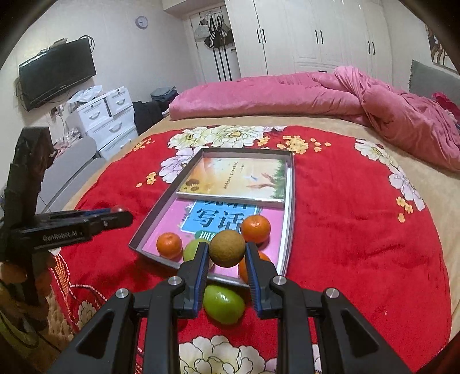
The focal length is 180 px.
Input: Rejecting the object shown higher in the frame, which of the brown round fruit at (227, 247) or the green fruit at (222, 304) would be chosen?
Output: the green fruit
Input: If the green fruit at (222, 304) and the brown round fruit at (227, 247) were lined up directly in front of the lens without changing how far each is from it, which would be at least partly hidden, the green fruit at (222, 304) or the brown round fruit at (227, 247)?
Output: the green fruit
